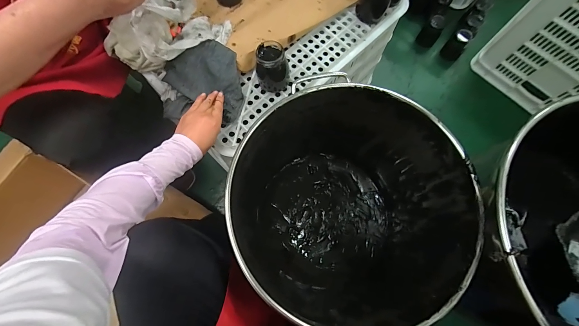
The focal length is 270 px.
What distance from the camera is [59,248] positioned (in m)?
0.271

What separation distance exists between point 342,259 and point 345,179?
0.763 feet

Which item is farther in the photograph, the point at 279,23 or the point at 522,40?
the point at 522,40

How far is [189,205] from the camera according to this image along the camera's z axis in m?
0.661

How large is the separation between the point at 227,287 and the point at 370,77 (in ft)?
2.476

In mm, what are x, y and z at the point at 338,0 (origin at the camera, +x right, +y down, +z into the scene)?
(116, -386, 637)

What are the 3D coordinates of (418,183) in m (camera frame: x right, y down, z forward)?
(0.286, 0.045, 0.598)

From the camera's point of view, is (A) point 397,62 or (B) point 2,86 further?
(A) point 397,62

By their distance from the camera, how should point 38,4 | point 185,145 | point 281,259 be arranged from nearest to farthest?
point 38,4 → point 185,145 → point 281,259

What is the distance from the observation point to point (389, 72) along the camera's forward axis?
3.141 ft

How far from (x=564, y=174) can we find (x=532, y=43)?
386mm

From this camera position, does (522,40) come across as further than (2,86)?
Yes

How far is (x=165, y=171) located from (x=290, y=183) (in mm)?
432

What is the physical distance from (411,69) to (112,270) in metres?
0.980

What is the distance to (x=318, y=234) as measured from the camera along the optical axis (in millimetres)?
771

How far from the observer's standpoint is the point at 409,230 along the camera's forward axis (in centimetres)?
66.1

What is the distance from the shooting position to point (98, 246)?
1.042 ft

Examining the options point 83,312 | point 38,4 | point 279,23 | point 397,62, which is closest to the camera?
point 83,312

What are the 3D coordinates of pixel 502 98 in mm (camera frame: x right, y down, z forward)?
(754, -226, 951)

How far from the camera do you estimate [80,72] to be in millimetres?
559

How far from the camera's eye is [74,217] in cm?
31.1

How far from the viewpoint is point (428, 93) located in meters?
0.928

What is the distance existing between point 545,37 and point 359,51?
1.873ft
